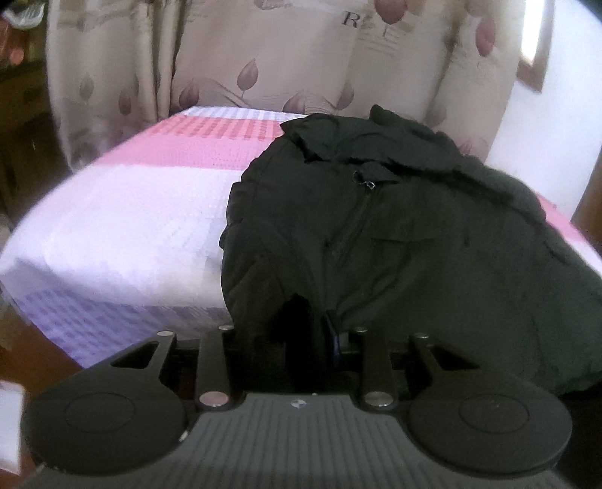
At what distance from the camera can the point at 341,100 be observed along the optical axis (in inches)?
25.14

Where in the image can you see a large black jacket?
(395,233)

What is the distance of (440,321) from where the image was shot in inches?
7.14

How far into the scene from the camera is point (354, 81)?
1.949 feet

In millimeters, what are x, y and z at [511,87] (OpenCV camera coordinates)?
(620, -483, 524)

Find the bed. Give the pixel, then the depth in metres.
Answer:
(124,226), 0.226 metres

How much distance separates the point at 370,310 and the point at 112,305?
18.9cm

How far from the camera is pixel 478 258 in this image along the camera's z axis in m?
0.243

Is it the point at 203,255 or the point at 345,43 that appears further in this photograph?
the point at 345,43

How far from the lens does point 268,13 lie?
1.628ft

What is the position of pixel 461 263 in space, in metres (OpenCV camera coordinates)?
(0.153, 0.010, 0.231)

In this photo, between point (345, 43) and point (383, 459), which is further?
point (345, 43)

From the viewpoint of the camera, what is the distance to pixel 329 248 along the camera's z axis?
0.726 ft

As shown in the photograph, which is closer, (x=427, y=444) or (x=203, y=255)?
(x=427, y=444)

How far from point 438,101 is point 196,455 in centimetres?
81.9

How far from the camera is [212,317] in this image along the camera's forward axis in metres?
0.176

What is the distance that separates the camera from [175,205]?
26.4cm

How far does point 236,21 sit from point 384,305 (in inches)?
27.91

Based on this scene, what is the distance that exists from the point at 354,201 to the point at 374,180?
0.064 metres
